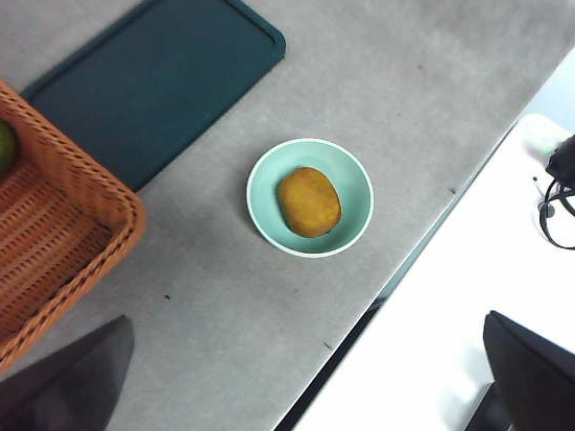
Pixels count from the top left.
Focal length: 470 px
<question>Farther one, point 56,365 or point 375,387? Reply in plain English.</question>
<answer>Comparing how far point 56,365 and point 375,387 are from the camera, the farther is point 375,387.</answer>
<question>Let me know the depth of point 68,205. Report lengths in mm. Reply in plain English.</question>
<answer>Measured from the camera, point 68,205 is 466 mm away.</answer>
<question>Give an estimate of the distance between point 56,365 and point 258,70. Report lengths in mm. Reply in plain English.</question>
<answer>As the crow flies, point 56,365 to point 258,70 is 487 mm.</answer>
